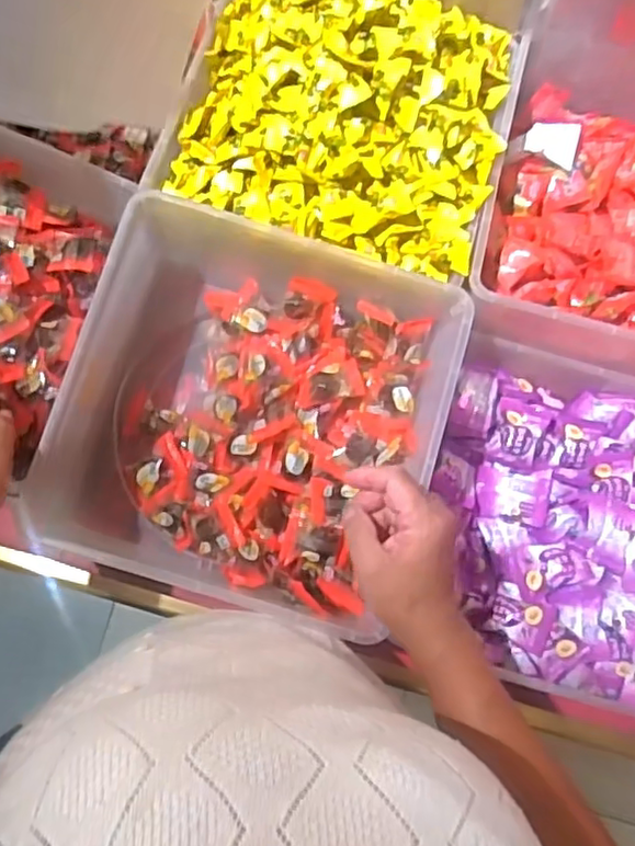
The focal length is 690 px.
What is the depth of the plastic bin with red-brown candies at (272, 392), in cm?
59.0
